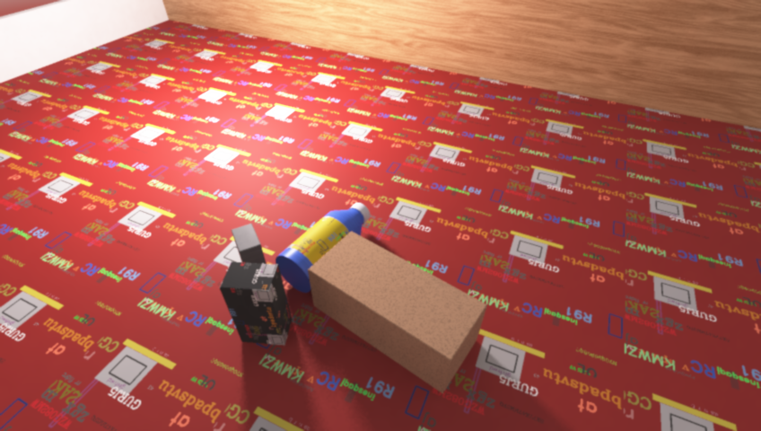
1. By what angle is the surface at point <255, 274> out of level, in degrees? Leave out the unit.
0
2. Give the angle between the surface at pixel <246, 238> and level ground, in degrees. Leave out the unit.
0
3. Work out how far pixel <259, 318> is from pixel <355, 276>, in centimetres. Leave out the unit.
11.1
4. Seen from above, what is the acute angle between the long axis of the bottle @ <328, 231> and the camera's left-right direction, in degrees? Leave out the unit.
55
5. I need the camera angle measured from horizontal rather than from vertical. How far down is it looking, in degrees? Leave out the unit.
42
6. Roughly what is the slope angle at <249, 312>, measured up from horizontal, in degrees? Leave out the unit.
90
